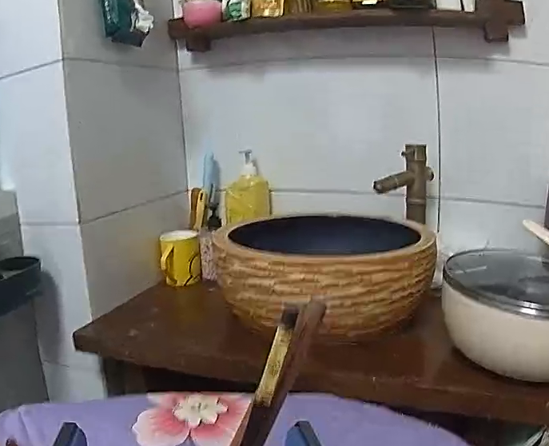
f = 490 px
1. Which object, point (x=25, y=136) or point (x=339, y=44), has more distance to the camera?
Point (x=339, y=44).
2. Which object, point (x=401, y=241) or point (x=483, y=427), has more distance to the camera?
Point (x=401, y=241).
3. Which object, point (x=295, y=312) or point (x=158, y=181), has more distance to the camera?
Point (x=158, y=181).
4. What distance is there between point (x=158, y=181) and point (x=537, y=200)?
Approximately 83.3cm.
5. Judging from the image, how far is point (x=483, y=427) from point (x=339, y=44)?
Approximately 79.9cm.
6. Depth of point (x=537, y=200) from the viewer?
Approximately 95.1cm.
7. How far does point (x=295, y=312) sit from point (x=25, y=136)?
Approximately 81.1cm.
